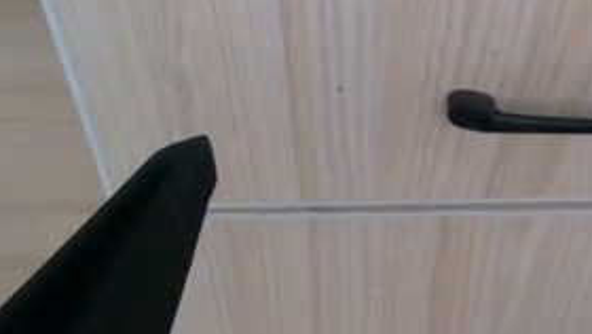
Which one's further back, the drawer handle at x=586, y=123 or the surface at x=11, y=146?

the surface at x=11, y=146

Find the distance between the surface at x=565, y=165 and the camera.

roughly 31.8 centimeters

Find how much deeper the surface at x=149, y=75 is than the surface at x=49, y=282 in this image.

roughly 20.9 centimeters

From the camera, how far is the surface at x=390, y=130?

roughly 31.3 centimeters

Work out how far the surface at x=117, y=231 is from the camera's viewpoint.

roughly 10.8 centimeters

